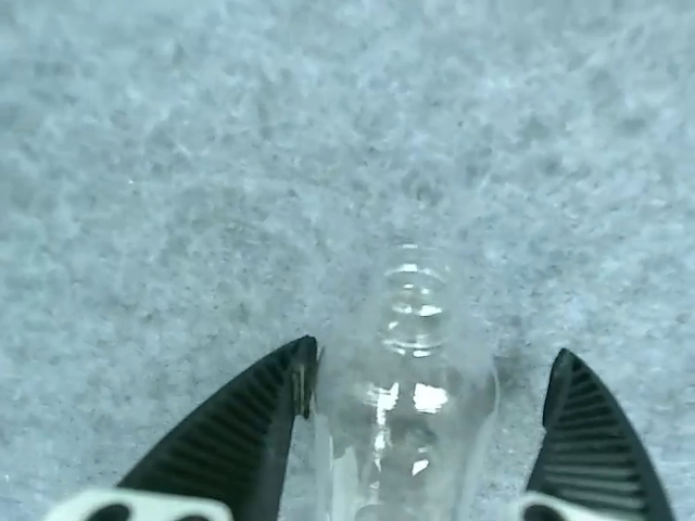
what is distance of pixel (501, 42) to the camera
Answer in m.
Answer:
0.091 m
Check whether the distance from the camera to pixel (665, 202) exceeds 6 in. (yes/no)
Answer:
No
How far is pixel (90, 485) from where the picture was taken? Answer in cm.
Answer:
18.4 cm
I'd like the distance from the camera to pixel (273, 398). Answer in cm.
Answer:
10.2 cm
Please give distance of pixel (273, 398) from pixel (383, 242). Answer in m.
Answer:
0.043 m
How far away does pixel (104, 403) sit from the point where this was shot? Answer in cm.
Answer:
15.8 cm
